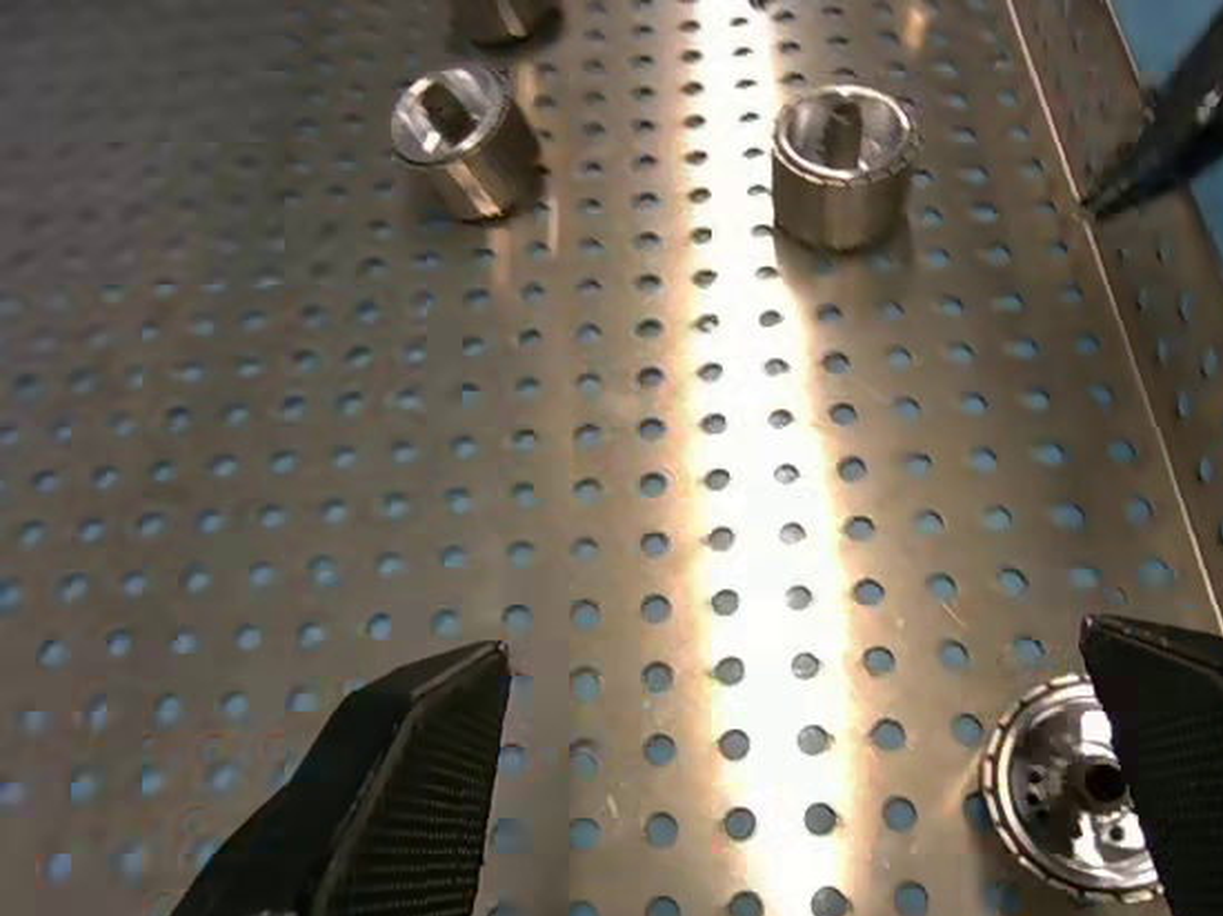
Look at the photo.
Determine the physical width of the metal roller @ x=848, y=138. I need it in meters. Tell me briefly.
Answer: 0.032 m wide.
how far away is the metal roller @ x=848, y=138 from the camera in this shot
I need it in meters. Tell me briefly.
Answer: 0.224 m from the camera.
